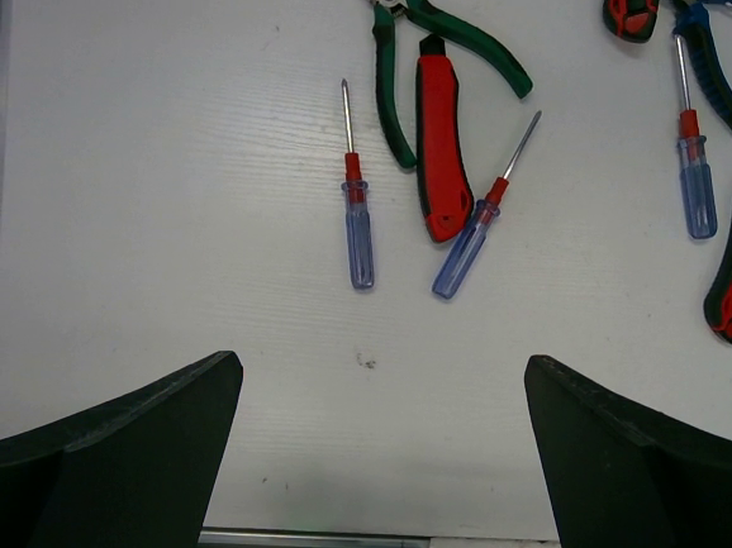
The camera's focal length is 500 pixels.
From the fingertips, the distance to the pliers located at (508, 66) comes to 32 cm.
The gap from the gripper tips to the screwdriver located at (471, 239) is around 24 cm.
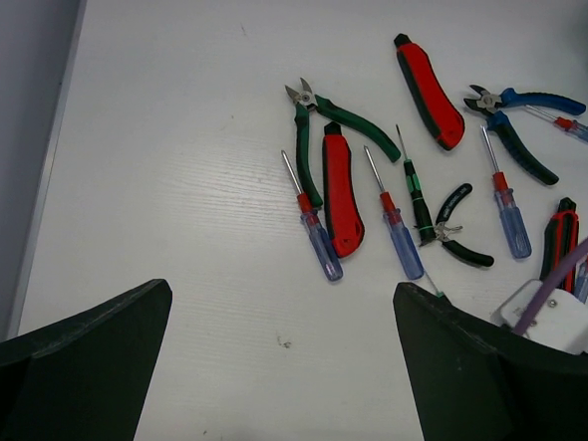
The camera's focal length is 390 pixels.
From the fingertips, the distance to the green pliers located at (307, 102) comes to 35 cm.
The gap from the gripper tips to the blue screwdriver located at (515, 233) is around 39 cm.
